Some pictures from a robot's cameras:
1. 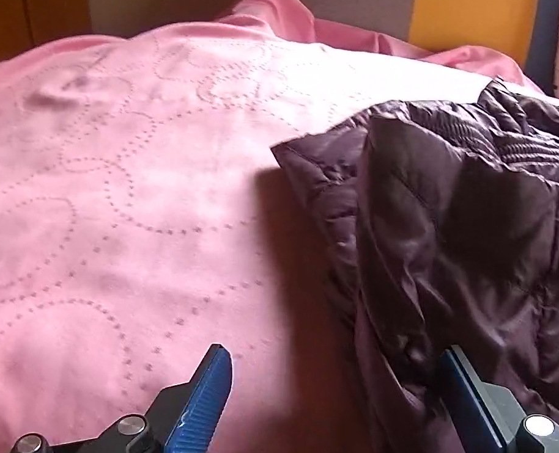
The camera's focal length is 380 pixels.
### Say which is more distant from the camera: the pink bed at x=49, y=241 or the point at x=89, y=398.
pink bed at x=49, y=241

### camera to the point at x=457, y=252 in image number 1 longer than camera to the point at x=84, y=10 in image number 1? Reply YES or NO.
NO

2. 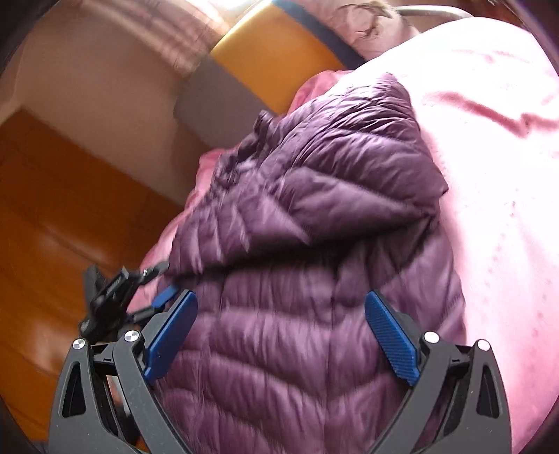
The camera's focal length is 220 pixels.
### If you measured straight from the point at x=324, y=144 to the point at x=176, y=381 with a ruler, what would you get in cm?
28.9

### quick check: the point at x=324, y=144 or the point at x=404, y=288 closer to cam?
point at x=404, y=288

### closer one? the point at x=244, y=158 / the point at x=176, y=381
point at x=176, y=381

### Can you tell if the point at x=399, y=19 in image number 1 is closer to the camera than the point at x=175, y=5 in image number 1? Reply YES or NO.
YES

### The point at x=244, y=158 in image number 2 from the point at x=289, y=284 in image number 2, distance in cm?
28.8

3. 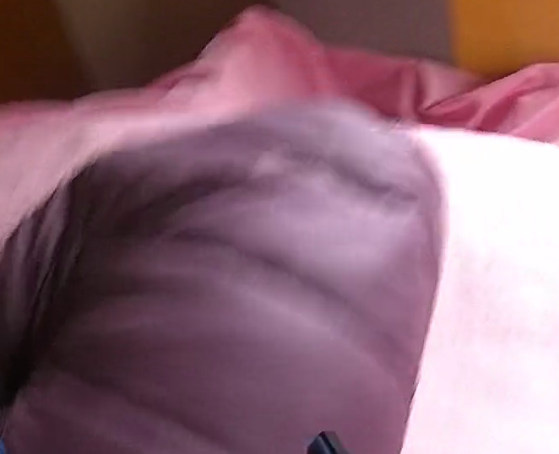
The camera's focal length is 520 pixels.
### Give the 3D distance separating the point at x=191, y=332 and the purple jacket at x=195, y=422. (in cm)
3.2

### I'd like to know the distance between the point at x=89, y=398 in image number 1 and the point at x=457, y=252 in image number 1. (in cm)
17.6

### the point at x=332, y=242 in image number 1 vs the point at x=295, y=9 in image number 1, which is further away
point at x=295, y=9 in image number 1

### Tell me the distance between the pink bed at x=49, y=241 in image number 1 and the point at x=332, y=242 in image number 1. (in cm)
19.6

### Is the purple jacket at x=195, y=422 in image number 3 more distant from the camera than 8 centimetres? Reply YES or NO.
YES

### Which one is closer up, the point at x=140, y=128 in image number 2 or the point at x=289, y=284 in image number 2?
point at x=289, y=284 in image number 2

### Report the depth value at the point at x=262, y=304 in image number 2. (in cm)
18.0

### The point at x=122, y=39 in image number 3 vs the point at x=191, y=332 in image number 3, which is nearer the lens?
point at x=191, y=332 in image number 3

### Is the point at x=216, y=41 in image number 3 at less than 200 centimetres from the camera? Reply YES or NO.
YES

